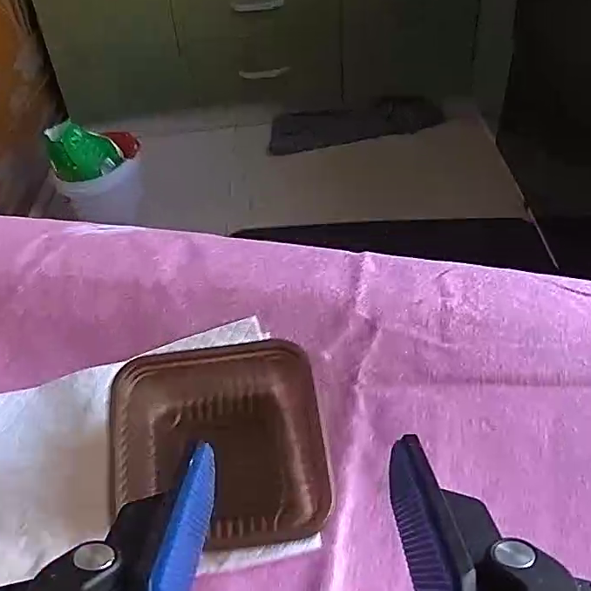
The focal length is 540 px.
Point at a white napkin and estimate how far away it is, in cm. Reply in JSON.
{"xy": [44, 499], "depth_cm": 18.4}
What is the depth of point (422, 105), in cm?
155.6
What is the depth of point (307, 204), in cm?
135.7
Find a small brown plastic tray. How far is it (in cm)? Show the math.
Position in the image: (247, 401)
Edge pixels: (112, 462), (322, 435)
Apparent size = sqrt((322 - 112)^2 + (462 - 435)^2) = 212 px
Real size: about 7.0 cm
Distance = focal length * real size / apparent size = 540 * 7.0 / 212 = 17.8 cm
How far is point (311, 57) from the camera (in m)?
1.421
